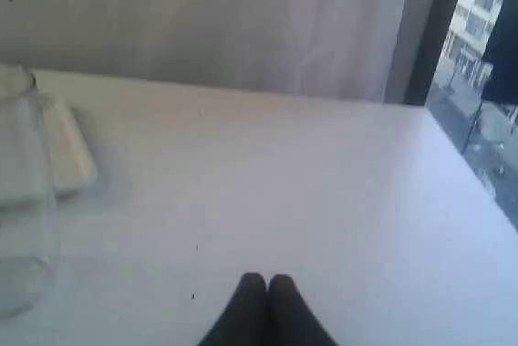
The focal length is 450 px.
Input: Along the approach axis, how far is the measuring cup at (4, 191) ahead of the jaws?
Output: 6.2 inches
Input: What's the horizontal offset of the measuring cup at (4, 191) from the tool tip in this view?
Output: Left by 6.1 inches
